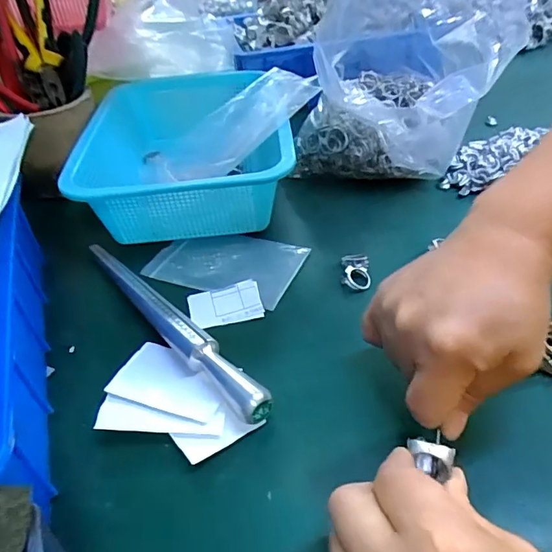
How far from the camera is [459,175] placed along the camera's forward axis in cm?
45.9

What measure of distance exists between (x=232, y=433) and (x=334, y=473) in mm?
62

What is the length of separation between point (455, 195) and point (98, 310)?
0.34 m

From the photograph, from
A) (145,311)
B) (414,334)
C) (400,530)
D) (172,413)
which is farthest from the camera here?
(145,311)

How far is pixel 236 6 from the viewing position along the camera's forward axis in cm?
92.0

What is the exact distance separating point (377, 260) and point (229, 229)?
0.13m

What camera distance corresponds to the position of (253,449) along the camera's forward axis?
0.874 ft

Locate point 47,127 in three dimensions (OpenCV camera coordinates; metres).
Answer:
(-0.220, -0.143, 0.453)

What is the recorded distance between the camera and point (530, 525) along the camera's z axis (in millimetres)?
228

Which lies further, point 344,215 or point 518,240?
point 344,215

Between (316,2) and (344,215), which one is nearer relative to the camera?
(344,215)

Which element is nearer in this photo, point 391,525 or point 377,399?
point 391,525

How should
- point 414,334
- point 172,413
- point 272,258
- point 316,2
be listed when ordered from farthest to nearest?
point 316,2 > point 272,258 > point 172,413 > point 414,334

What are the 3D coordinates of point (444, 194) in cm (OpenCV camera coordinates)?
(16.5, -8.0, 46.0)

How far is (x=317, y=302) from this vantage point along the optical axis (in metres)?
0.36

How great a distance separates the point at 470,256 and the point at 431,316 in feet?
0.13

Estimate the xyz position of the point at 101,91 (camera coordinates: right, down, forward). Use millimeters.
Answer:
(-203, -214, 546)

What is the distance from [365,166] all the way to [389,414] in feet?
0.86

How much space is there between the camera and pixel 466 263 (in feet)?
0.78

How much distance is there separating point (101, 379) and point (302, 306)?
15.2cm

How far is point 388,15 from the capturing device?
2.060 feet

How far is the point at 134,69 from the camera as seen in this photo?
685 millimetres

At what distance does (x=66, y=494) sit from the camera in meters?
0.26
